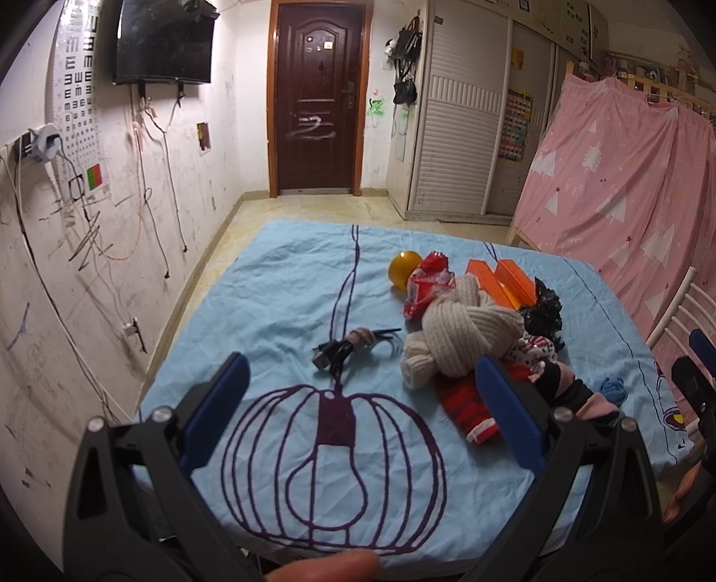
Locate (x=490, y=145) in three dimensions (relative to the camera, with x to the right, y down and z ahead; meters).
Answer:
(1.071, -1.148, 1.917)

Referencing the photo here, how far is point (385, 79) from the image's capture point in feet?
6.470

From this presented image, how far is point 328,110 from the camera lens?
2.144 metres

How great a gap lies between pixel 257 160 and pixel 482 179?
2.047 m

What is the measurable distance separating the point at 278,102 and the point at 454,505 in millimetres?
2698

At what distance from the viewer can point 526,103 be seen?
1.720 meters

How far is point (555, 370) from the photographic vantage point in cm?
15.3

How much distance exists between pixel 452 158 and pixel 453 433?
2213 millimetres

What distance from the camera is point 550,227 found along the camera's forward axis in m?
1.435

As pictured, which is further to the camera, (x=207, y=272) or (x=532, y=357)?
(x=207, y=272)

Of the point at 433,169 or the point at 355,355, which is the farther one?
the point at 433,169

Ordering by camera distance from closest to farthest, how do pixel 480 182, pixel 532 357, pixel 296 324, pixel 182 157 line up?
pixel 532 357, pixel 296 324, pixel 182 157, pixel 480 182

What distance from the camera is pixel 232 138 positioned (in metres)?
1.960

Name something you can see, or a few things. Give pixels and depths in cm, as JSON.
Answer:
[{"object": "black bag", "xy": [544, 309], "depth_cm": 21.9}]

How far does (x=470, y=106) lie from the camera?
5.574ft

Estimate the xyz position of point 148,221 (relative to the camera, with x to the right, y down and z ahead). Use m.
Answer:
(-0.891, -0.256, 0.878)

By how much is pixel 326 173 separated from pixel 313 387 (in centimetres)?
260.1

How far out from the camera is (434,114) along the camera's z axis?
172.8 cm
